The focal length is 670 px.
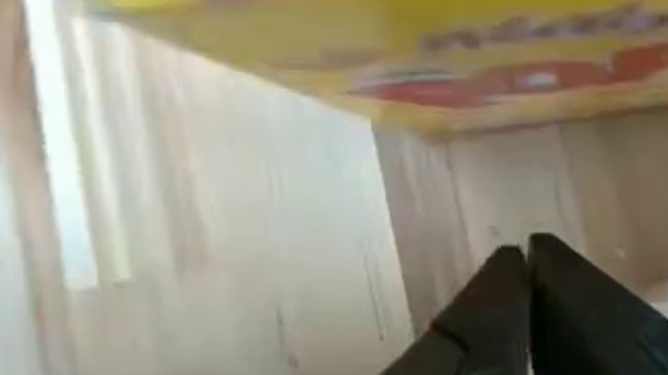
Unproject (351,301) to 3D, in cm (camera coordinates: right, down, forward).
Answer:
(0.5, 2.7, 16.3)

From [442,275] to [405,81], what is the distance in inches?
3.32

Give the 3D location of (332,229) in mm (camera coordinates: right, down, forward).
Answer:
(1, 10, 165)

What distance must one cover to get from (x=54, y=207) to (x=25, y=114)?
26mm

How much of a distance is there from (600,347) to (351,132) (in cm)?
10.6

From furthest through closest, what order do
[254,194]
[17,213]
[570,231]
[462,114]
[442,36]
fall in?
[17,213]
[254,194]
[570,231]
[462,114]
[442,36]

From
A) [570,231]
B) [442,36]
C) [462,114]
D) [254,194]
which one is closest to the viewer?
[442,36]

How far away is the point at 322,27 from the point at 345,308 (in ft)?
0.386

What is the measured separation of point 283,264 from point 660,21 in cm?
12.2

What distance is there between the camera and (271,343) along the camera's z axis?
0.554 feet

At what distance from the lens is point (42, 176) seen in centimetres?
19.1

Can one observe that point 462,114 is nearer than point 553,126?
Yes

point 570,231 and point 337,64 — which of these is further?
point 570,231

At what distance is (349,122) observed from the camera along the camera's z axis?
0.539 ft

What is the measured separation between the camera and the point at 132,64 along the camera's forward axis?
18.4cm

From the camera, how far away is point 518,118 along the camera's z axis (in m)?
0.134

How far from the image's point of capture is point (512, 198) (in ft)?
0.495

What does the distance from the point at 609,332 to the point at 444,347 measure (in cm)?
1.8

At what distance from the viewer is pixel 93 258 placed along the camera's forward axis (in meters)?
0.185

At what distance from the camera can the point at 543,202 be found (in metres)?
0.148

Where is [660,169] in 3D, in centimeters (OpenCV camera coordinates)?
(7.3, -0.4, 14.0)

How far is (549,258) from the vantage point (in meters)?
0.090

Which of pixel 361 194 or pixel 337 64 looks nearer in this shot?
pixel 337 64
